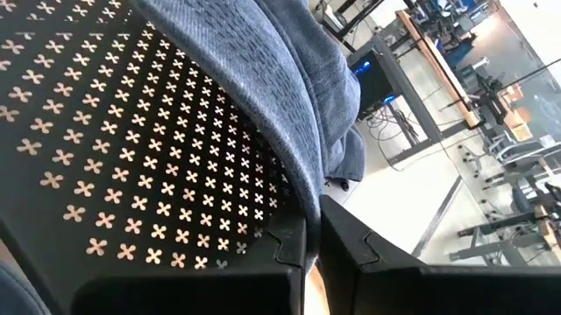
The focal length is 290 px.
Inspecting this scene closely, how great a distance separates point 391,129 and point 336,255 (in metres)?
3.220

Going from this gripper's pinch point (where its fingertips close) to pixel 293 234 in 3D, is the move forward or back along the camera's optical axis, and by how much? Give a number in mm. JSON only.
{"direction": "back", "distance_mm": 37}

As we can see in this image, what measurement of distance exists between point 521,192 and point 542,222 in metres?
0.873

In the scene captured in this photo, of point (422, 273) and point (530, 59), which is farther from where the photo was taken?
point (530, 59)

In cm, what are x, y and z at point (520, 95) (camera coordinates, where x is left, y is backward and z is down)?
(-261.1, -311.8, -68.7)

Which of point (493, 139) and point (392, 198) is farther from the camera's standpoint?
point (493, 139)

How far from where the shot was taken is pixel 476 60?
10.436ft

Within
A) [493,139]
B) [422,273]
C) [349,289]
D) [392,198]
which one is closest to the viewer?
[422,273]

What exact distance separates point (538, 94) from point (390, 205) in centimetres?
217.9

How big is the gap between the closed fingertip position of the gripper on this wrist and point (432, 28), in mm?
3281

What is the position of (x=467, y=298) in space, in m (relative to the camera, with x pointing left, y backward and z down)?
(-0.023, -0.036, 0.018)

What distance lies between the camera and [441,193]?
3447 millimetres

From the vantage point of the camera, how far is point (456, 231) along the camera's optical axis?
3.252 m

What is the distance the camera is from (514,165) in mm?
3450

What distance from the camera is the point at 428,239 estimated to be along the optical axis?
107.37 inches

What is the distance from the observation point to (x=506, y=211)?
3509 mm

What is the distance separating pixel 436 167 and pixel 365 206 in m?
1.991

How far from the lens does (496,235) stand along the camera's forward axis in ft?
9.556

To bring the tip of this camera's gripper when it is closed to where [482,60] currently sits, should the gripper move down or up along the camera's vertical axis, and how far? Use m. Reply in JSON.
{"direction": "up", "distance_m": 1.107}

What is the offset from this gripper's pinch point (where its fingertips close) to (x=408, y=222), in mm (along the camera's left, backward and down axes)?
(-1121, -2496, 584)

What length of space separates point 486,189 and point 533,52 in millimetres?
1773

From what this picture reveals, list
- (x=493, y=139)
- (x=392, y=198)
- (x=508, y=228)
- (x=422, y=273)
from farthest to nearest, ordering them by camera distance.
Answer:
(x=493, y=139) > (x=508, y=228) > (x=392, y=198) > (x=422, y=273)

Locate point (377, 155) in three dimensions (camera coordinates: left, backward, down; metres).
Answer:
(-0.892, -2.751, -0.021)

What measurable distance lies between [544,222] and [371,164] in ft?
5.514

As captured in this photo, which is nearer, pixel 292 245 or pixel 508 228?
pixel 292 245

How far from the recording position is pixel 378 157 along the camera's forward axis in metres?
2.748

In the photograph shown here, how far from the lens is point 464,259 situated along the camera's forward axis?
297.9 cm
